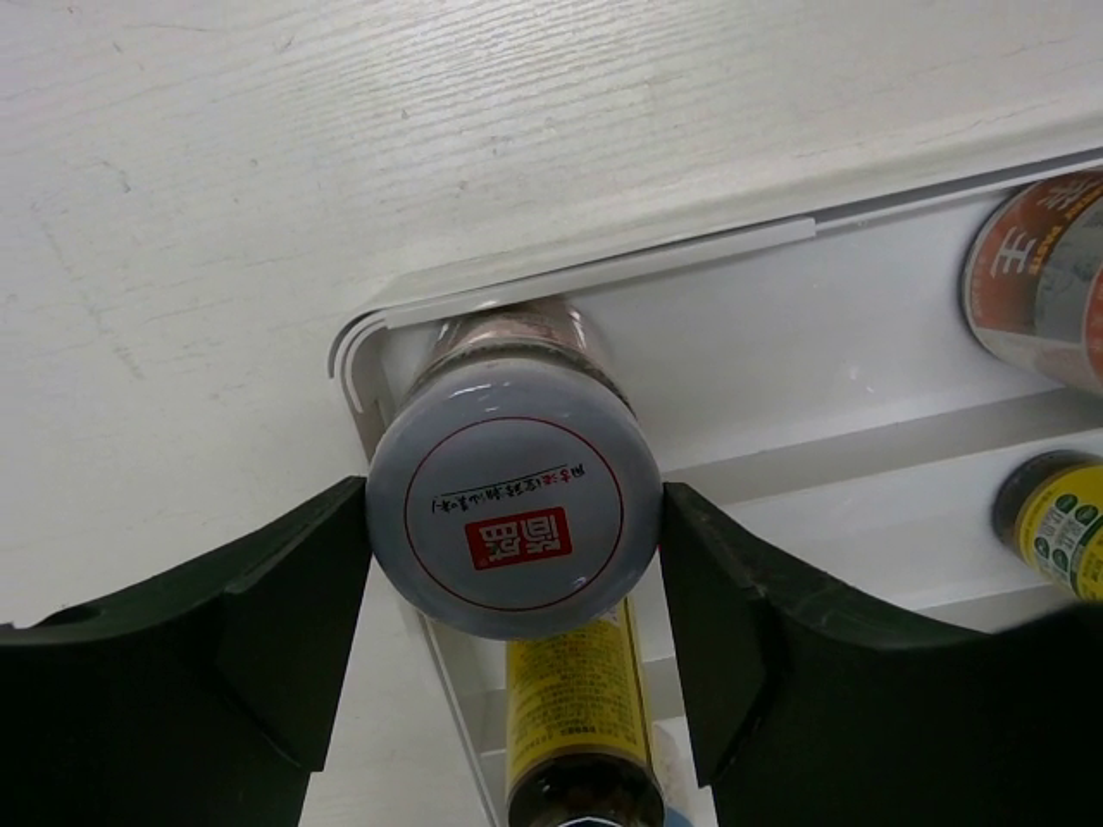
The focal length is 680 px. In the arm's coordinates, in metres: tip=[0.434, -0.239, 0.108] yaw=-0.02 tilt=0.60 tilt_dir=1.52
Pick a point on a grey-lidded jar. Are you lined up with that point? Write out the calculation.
Grey-lidded jar: pixel (514, 486)
Spot straight below the gripper: (514, 496)
Gap right in the picture ≈ 0.000 m
Gap up in the picture ≈ 0.008 m
Picture right, in the arm's axes = (cos(yaw), sin(yaw)) = (cos(-0.02), sin(-0.02)) = (1.000, -0.020)
Picture up, in the arm's axes = (-sin(yaw), cos(yaw)) = (0.020, 1.000)
Move = gap right × picture right + gap up × picture up = 0.000 × (1.000, -0.020) + 0.008 × (0.020, 1.000) = (0.000, 0.008) m
Goal = tip + move = (0.434, -0.239) + (0.000, 0.008) = (0.434, -0.231) m
Distance to move = √(0.000² + 0.008²) = 0.008 m
Lined up (within 0.02 m)? 0.008 < 0.02, so yes
